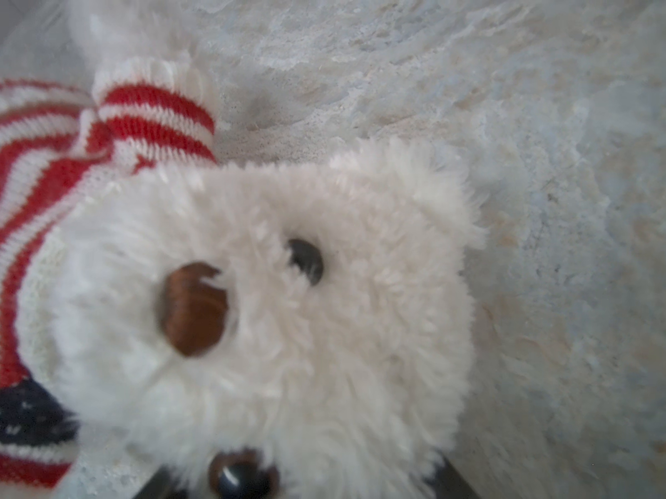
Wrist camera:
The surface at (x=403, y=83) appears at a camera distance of 19cm.
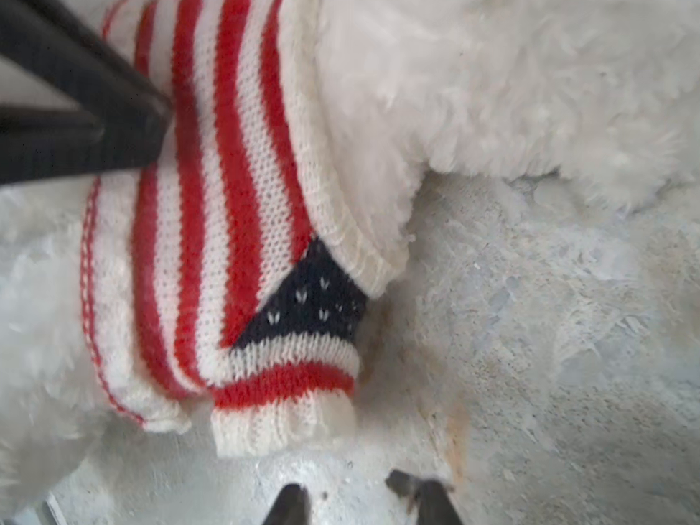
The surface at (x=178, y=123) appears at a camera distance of 14cm.
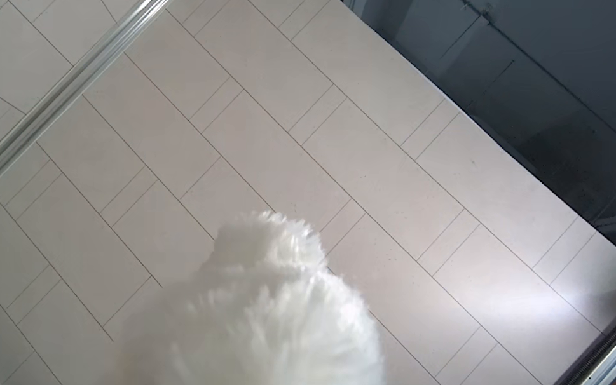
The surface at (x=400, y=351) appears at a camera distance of 79cm.
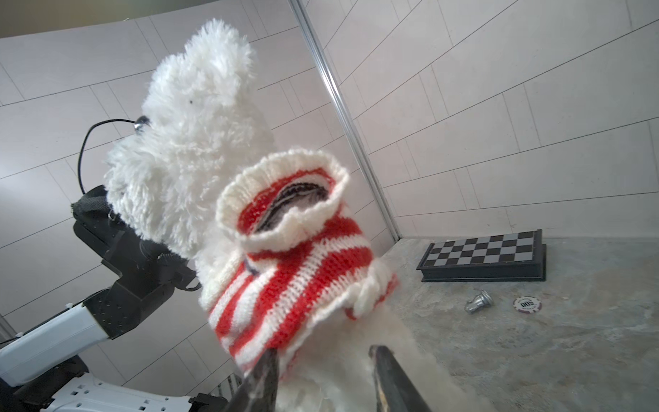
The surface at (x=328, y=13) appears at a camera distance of 80cm.
